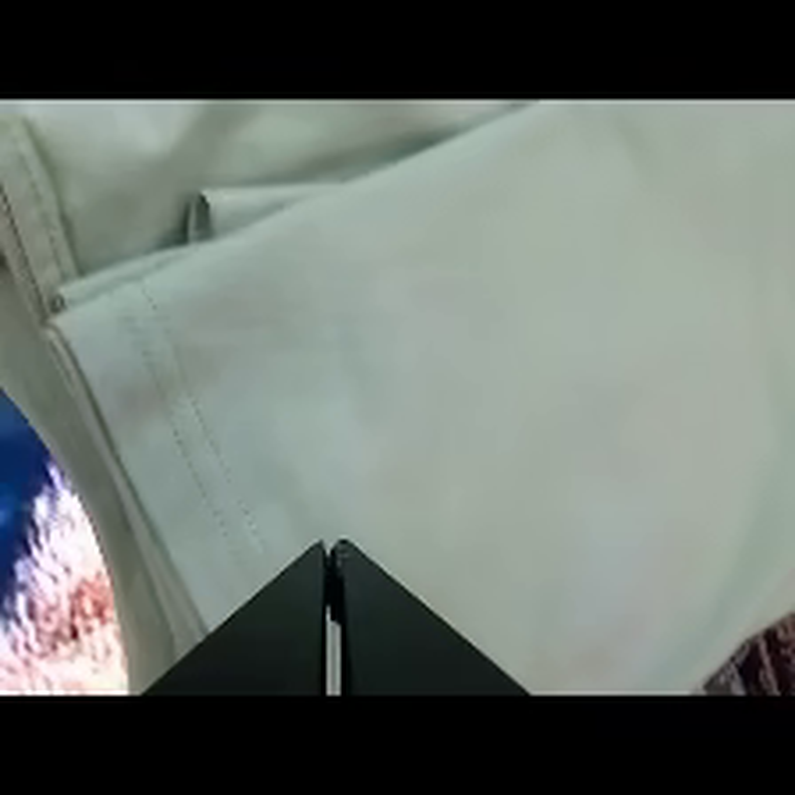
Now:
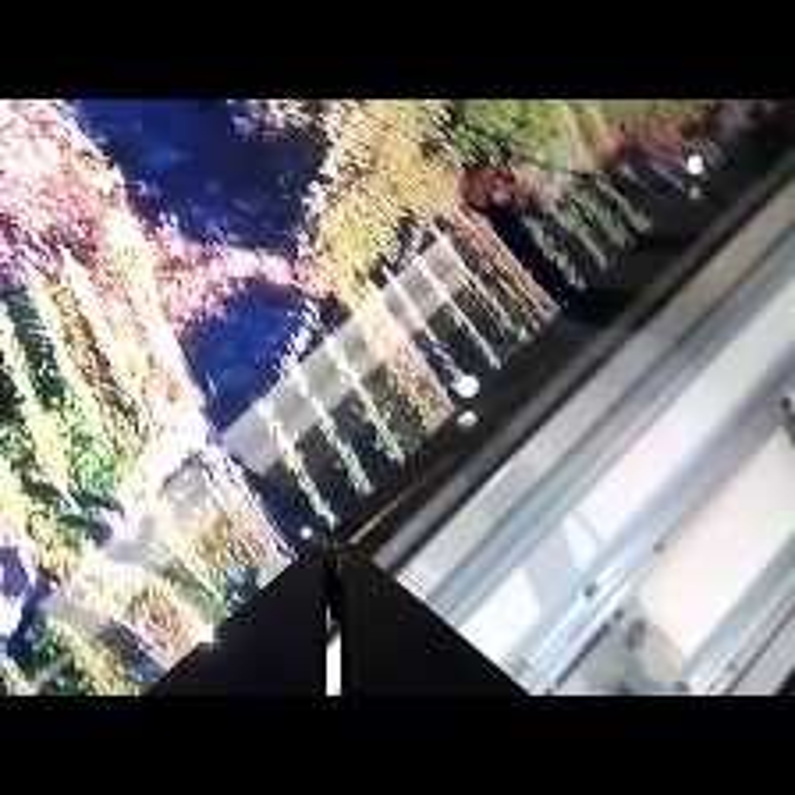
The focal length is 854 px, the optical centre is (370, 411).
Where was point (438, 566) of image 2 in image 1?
out of view
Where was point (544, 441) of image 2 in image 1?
out of view
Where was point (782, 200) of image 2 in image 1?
out of view
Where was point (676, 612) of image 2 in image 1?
out of view
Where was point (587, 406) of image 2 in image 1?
out of view
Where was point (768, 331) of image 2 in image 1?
out of view
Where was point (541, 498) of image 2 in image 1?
out of view
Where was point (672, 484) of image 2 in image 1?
out of view
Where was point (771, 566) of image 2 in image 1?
out of view
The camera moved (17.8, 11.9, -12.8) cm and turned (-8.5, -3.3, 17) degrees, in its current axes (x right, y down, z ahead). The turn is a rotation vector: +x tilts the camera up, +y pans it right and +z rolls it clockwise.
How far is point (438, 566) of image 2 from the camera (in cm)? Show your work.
Match in image 1: out of view, so can't triangulate
Estimated depth ≈ 47.3 cm
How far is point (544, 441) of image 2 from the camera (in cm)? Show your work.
Match in image 1: out of view, so can't triangulate
Estimated depth ≈ 49.3 cm
